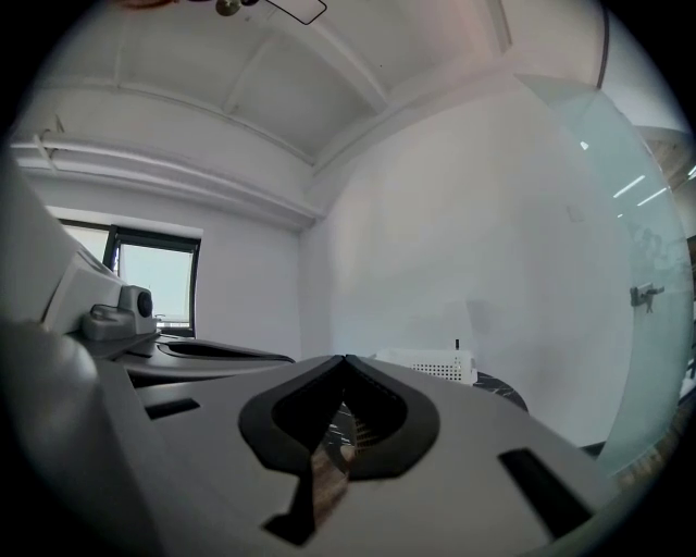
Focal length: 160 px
**From the camera, how far is pixel column 253, row 335?
Options: 5 ft | 3 ft**
5 ft

**From the camera, how far is pixel column 479, row 355?
Options: 10 ft | 2 ft | 22 ft | 5 ft**
2 ft

**From the camera, how far is pixel column 364, row 353?
Options: 7 ft | 4 ft**
4 ft

**From the camera, how far is pixel column 246, row 156?
Options: 5 ft | 3 ft**
5 ft

**From the camera, how far is pixel column 243, row 226? No need to be exact.**
5 ft.

**From the camera, how far is pixel column 330, row 336?
Options: 2 ft | 1 ft | 10 ft | 5 ft**
5 ft

